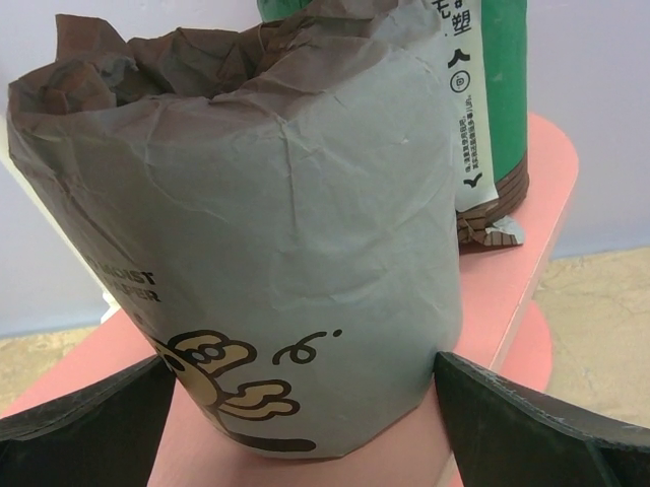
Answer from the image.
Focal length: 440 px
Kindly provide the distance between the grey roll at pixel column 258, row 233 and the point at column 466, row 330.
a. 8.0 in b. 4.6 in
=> b.
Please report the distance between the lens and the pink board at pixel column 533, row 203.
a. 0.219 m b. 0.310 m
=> a.
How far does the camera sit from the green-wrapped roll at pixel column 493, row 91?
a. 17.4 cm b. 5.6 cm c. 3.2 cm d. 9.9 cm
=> a.
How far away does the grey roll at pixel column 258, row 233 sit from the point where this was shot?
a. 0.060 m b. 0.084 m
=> b.
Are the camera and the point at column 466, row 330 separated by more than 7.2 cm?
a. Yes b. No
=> a.
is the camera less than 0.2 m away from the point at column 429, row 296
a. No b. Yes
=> b.
